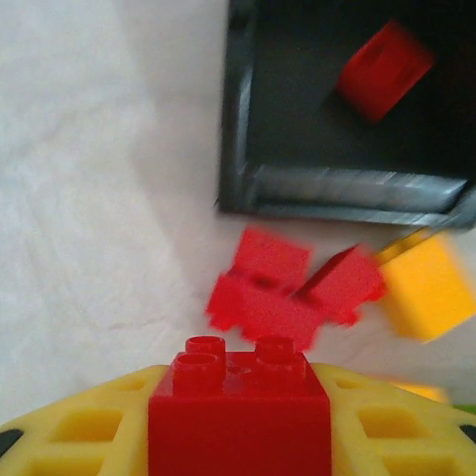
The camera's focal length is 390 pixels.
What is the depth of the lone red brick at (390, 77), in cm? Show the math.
Actual size ≈ 3.2 cm
Edge pixels: (361, 48), (406, 93)
Size in the image = √((406 − 361)² + (93 − 48)²) = 64 px
Distance = focal length × actual size ÷ size in the image = 390 × 3.2 ÷ 64 = 19.5 cm
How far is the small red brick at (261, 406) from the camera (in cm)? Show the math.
Actual size ≈ 2.9 cm
Edge pixels: (148, 406), (329, 406)
Size in the image = 329 − 148 = 181 px
Distance = focal length × actual size ÷ size in the image = 390 × 2.9 ÷ 181 = 6.2 cm
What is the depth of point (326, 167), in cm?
16.4
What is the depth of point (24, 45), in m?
0.211
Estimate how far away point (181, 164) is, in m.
0.205
